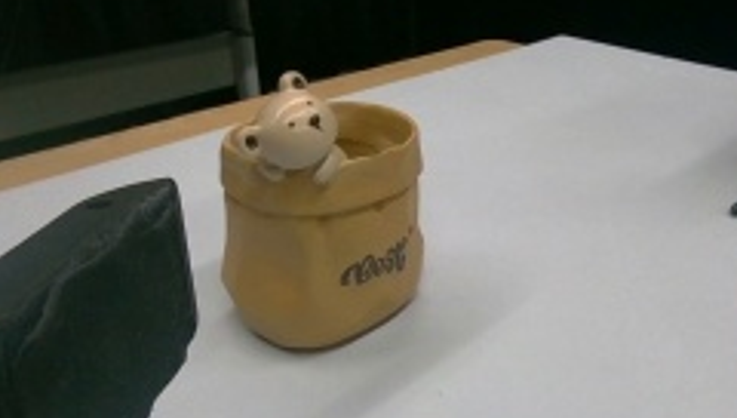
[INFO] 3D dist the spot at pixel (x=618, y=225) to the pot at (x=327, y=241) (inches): 7.2
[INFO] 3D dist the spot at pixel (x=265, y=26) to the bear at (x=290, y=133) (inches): 91.9
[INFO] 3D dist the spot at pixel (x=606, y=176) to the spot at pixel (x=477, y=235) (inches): 4.6
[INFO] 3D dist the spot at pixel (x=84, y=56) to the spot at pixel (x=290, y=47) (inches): 31.9
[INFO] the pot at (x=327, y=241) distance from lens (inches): 9.8
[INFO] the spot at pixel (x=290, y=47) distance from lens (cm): 255.9
